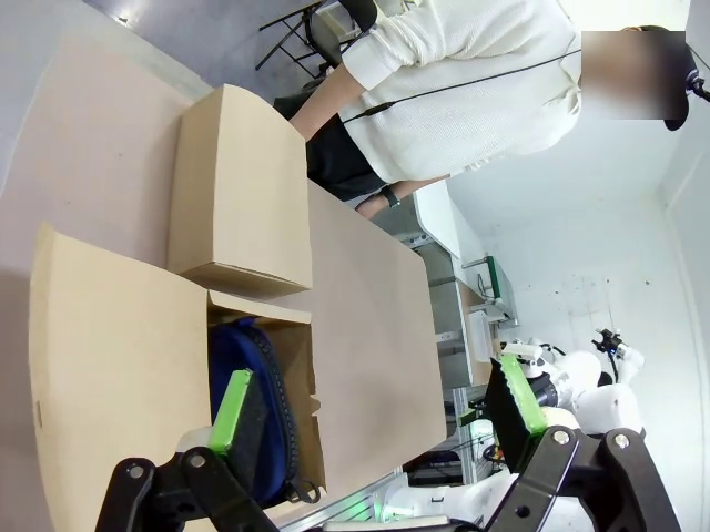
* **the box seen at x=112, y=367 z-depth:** 24.2 centimetres
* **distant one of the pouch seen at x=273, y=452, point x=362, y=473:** point x=362, y=473
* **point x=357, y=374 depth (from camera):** 77.7 centimetres
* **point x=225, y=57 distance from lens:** 172.4 centimetres
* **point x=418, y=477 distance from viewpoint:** 247.1 centimetres
